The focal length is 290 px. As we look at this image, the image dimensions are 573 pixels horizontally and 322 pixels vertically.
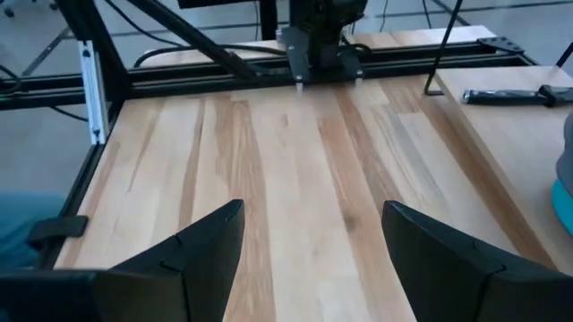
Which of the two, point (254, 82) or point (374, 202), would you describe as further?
point (254, 82)

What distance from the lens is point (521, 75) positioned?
0.443 m

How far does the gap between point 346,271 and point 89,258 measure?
273mm

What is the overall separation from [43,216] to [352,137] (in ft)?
1.359

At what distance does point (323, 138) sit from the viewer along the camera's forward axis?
0.430m

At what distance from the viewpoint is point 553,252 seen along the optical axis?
0.875 ft

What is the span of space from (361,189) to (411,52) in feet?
1.116

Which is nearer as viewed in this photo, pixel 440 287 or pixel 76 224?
pixel 440 287

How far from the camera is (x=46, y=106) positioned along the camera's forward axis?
0.503m

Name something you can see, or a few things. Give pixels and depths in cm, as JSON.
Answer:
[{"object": "black-handled knife", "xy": [514, 95], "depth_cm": 40.1}]

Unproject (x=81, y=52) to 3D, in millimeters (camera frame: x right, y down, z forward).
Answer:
(-304, -164, 425)

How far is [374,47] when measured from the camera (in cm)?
58.0

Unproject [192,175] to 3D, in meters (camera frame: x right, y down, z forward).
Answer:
(-0.127, 0.017, 0.386)

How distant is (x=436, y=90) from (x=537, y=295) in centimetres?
51.3

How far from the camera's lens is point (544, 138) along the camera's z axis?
0.357 metres

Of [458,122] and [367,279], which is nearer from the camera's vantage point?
[367,279]

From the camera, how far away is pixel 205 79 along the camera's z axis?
51.5 cm

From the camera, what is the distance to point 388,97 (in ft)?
1.621
